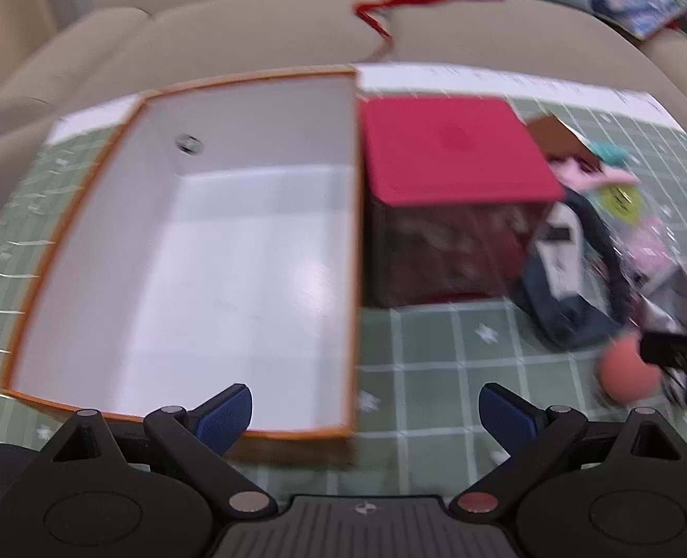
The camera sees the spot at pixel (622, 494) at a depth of 48 mm.
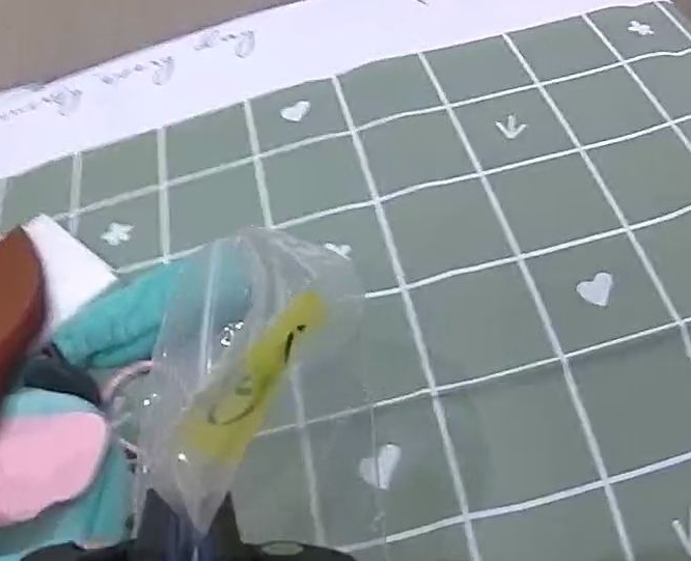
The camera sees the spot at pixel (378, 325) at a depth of 282 mm.
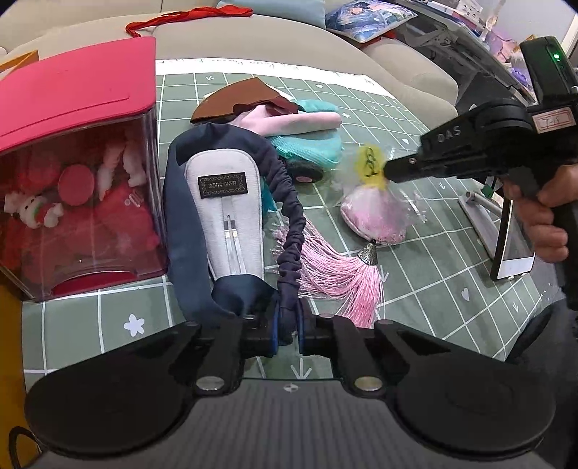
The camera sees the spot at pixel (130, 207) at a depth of 113 mm.
